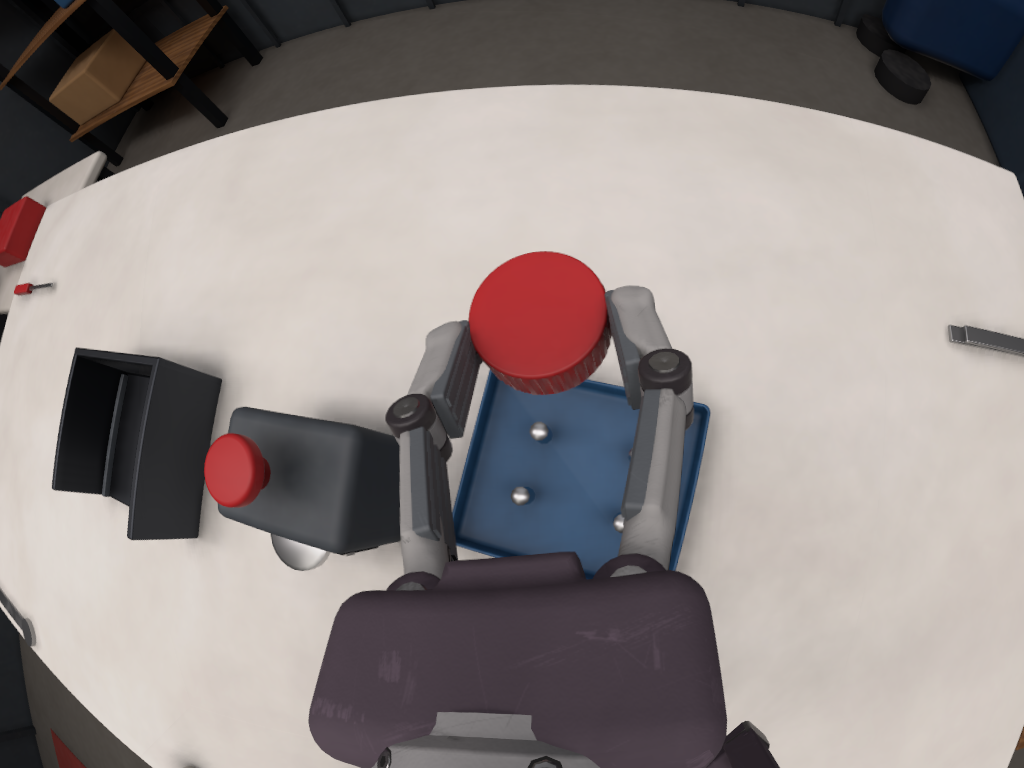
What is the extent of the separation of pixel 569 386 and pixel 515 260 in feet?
0.138

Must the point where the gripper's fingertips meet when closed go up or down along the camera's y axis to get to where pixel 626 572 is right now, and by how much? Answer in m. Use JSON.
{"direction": "down", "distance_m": 0.035}

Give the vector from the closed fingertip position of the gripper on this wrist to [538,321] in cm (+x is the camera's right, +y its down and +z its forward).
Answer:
(0.0, -1.0, 0.5)

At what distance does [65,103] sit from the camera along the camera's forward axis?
5.052ft

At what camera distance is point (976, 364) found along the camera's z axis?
0.351m

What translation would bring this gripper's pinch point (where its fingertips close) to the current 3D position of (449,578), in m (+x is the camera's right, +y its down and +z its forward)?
(-0.017, 0.037, -0.064)

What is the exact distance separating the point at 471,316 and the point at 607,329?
40mm

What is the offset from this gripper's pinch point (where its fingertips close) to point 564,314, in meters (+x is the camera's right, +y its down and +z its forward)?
(0.007, -0.012, 0.004)

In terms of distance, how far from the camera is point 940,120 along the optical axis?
4.018ft

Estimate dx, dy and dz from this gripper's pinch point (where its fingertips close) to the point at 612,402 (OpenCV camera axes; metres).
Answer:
(0.084, 0.025, 0.297)

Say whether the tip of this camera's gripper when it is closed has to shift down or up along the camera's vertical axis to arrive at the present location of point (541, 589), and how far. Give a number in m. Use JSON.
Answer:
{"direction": "down", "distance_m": 0.035}

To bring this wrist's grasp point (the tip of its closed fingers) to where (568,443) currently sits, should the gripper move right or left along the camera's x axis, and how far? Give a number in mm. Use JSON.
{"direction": "right", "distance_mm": 43}

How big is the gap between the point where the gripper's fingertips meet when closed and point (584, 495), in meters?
0.308

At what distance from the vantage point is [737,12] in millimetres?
1515

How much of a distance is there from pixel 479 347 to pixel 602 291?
0.039 metres

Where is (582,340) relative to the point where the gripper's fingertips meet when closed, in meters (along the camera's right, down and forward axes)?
(0.012, -0.004, 0.000)

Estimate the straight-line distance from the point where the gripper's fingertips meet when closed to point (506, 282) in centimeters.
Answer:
2.7

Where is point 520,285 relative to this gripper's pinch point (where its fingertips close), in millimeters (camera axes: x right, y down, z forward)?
(-5, -21, 11)

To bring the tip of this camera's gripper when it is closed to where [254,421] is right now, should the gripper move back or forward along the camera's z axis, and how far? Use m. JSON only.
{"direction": "forward", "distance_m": 0.222}

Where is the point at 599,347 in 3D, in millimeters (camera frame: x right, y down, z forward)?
(24, -10, 131)
